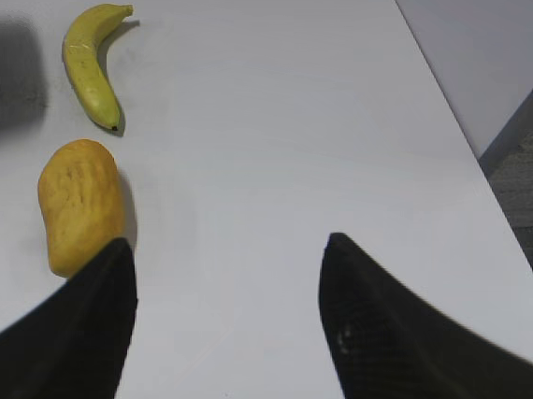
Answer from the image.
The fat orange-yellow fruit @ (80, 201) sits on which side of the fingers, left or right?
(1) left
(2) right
1
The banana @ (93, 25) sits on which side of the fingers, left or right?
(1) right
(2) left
2
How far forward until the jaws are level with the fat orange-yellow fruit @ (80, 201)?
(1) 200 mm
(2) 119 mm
1
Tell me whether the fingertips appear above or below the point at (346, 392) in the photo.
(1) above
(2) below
1
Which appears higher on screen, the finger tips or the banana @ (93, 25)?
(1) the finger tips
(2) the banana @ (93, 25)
2
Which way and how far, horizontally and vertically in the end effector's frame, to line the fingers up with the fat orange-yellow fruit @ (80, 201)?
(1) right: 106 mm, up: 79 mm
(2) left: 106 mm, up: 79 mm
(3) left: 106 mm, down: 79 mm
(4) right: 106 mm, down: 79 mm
3
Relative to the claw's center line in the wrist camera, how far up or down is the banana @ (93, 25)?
up: 20 mm
